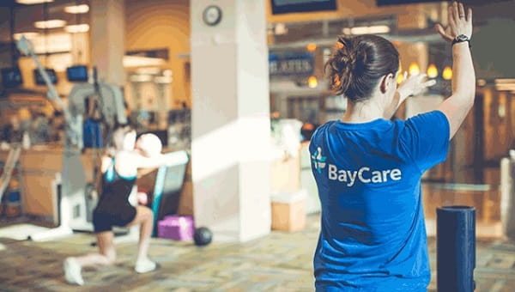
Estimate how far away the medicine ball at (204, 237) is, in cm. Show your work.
Opposite edges: (202, 226), (202, 246)
Real size ≈ 19.9 cm
Apparent size = 246 − 226 = 20 px
Focal length ≈ 650 px
Depth = focal length × real size ÷ apparent size = 650 × 19.9 ÷ 20 = 646.7 cm
